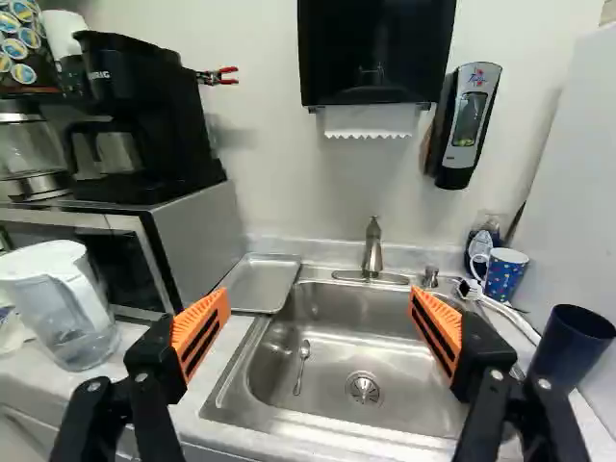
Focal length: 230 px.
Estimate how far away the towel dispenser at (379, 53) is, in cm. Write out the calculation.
Physical size ~ 28.7 cm
Opposite edges: (298, 53), (448, 53)
Size in the image = 448 - 298 = 150 px
Depth = focal length * physical size / size in the image = 230 * 28.7 / 150 = 44.0 cm
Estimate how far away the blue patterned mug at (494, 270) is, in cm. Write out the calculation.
Physical size ~ 13.8 cm
Opposite edges: (484, 292), (505, 249)
Size in the image = sqrt((505 - 484)**2 + (292 - 249)**2) = 48 px
Depth = focal length * physical size / size in the image = 230 * 13.8 / 48 = 66.1 cm
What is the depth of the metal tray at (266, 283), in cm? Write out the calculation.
Physical size ~ 23.4 cm
Opposite edges: (221, 282), (292, 284)
Size in the image = sqrt((292 - 221)**2 + (284 - 282)**2) = 71 px
Depth = focal length * physical size / size in the image = 230 * 23.4 / 71 = 75.8 cm
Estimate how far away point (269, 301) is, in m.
0.68
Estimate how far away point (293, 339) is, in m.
0.78
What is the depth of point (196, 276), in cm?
62.9
